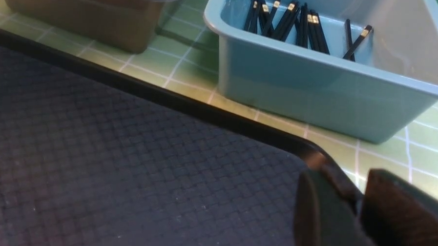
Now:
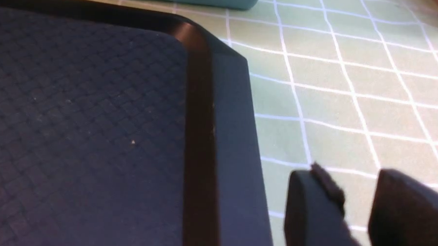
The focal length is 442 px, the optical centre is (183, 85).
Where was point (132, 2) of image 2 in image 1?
[268, 116]
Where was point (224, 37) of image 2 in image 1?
[352, 171]
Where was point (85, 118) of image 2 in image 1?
[215, 228]
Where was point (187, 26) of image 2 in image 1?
[319, 155]
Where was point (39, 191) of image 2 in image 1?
out of view
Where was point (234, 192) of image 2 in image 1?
out of view
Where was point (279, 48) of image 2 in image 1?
hidden
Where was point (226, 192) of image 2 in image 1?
out of view
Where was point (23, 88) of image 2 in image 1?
[169, 186]
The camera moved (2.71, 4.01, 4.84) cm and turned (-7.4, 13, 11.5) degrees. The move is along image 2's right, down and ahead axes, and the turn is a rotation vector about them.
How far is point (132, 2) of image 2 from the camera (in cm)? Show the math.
Match in image 1: (268, 116)
Lens distortion: small
Without the rotation = (268, 116) rotated by (7.4, -13, -11.5) degrees = (166, 52)
Shift in y = 52 - 2 = 50 px
Pixels from centre = 52 - 85 = -33 px
Depth = (focal length · move down - pixels from centre · move ahead) / shift = (442 · 4.01 - (-33) · 4.84) / 50 = (1772.42 - (-159.72)) / 50 = 1932.14 / 50 = 38.6 cm
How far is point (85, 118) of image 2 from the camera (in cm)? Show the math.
Match in image 1: (215, 228)
Lens distortion: small
Without the rotation = (215, 228) rotated by (7.4, -13, -11.5) degrees = (137, 169)
Shift in x = 137 - 85 = 52 px
Pixels from centre = 137 - 183 = -46 px
Depth = (focal length · move right - pixels from centre · move ahead) / shift = (442 · 2.71 - (-46) · 4.84) / 52 = (1197.82 - (-222.64)) / 52 = 1420.46 / 52 = 27.3 cm
